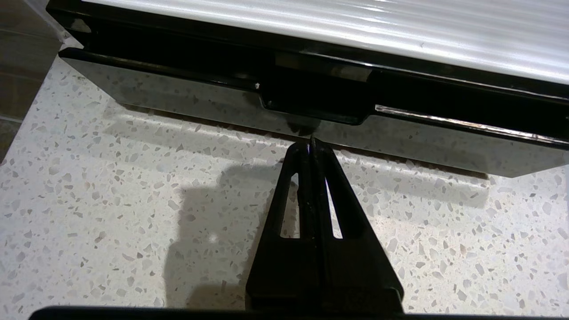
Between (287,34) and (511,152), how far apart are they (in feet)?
0.33

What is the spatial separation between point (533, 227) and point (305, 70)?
0.15 meters

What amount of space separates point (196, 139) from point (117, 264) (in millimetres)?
76

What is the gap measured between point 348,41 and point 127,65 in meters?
0.09

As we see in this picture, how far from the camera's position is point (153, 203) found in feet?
0.51

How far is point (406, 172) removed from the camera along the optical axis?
15.9 cm

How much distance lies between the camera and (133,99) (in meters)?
0.15

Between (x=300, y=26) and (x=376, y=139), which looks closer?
(x=300, y=26)

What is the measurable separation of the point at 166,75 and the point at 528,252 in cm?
19.3

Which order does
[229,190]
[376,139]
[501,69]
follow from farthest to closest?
[229,190] → [376,139] → [501,69]

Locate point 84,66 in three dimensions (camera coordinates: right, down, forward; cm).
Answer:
(-8.4, -4.1, 12.1)

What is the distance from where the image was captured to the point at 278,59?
109mm

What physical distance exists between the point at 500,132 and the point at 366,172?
0.07 metres

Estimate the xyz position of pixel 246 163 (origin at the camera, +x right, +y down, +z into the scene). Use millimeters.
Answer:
(-21, 0, 161)

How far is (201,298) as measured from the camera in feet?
0.47

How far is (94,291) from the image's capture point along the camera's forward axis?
0.470 ft

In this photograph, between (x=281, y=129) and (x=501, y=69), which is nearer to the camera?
(x=501, y=69)

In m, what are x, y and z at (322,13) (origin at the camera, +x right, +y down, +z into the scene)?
(0.014, -0.057, 0.109)

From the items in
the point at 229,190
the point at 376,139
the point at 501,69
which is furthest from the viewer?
the point at 229,190

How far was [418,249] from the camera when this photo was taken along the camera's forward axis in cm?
14.9

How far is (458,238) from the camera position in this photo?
0.15 m

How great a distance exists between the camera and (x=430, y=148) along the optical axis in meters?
0.13

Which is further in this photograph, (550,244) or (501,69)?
(550,244)
